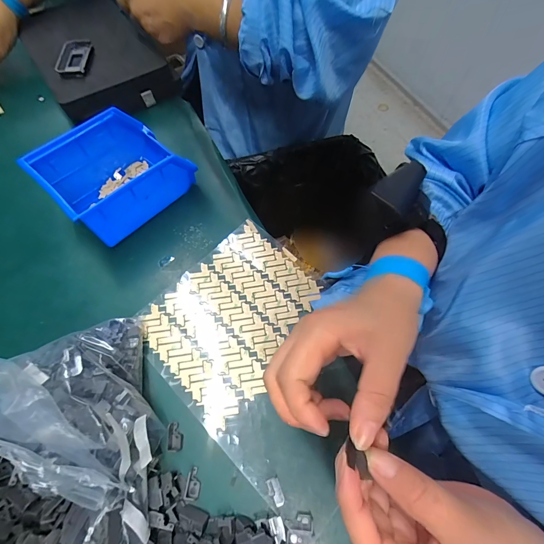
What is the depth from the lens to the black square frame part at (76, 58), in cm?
41.8
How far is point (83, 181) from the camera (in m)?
0.301
